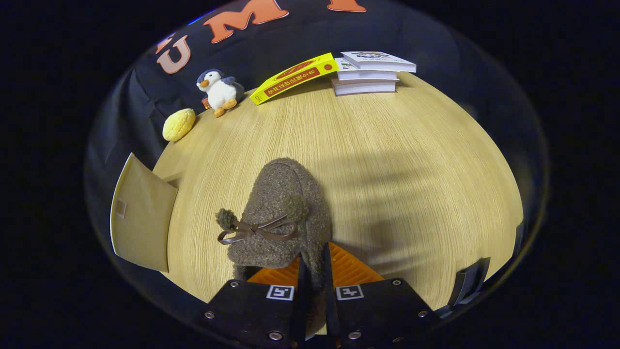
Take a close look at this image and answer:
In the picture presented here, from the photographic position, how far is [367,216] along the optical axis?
177 millimetres

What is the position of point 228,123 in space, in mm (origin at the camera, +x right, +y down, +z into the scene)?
(-249, -190, 381)

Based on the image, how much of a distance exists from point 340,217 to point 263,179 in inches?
4.23

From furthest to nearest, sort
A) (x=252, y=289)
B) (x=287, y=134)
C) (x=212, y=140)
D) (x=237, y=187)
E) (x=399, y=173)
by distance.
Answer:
1. (x=212, y=140)
2. (x=287, y=134)
3. (x=237, y=187)
4. (x=399, y=173)
5. (x=252, y=289)

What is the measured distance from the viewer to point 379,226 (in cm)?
16.7

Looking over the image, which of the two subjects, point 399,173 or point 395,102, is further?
point 395,102

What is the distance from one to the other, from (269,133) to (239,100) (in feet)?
1.052

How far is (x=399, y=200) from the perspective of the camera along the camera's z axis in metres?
0.178

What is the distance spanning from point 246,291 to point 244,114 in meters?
0.455

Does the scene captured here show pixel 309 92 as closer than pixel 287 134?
No

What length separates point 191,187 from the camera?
11.08 inches

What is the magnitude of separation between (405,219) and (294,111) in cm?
32.0

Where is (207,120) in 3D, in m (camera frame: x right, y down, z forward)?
(-0.415, -0.266, 0.463)

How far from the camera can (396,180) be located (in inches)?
7.60

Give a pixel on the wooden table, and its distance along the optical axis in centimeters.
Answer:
[411, 160], 20.4 centimeters

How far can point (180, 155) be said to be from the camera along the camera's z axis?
38.5 cm

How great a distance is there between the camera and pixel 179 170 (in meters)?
0.339

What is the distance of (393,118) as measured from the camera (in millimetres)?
256
